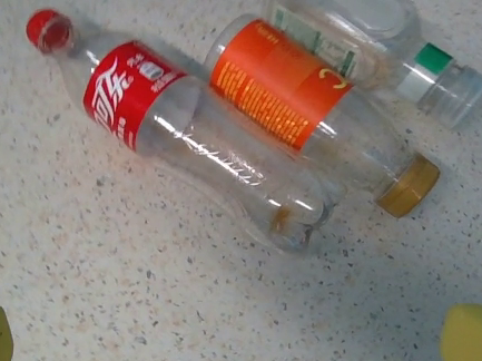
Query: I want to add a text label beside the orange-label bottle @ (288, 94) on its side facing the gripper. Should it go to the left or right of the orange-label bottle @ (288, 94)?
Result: left
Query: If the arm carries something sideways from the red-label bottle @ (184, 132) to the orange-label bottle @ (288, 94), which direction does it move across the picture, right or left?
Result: right
